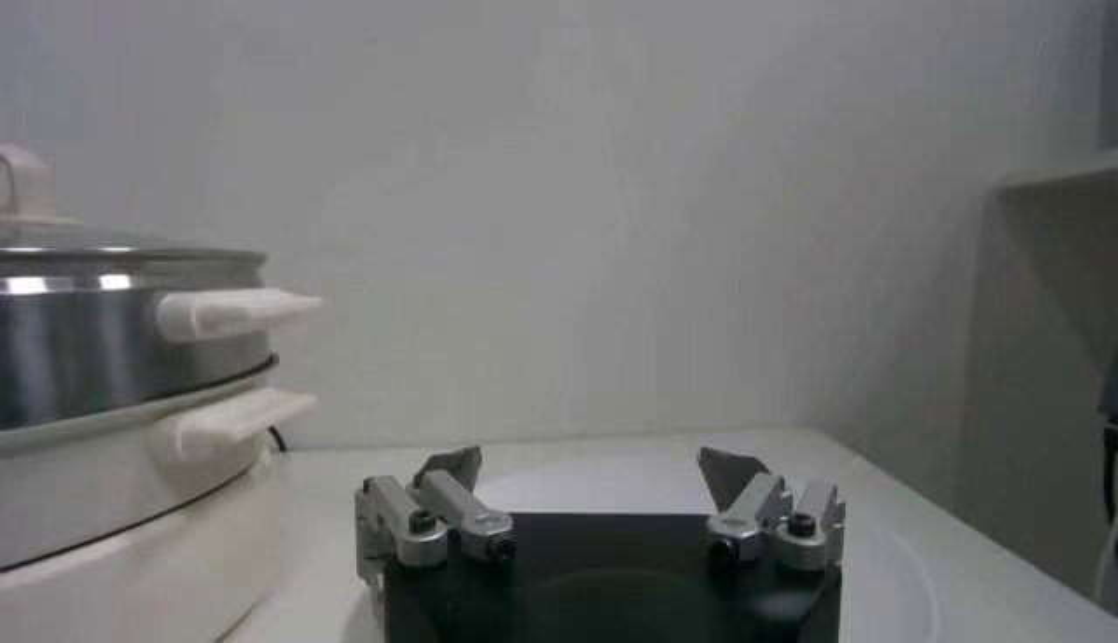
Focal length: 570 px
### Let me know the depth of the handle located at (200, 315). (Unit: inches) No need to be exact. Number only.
11

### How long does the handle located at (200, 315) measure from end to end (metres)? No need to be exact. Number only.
0.08

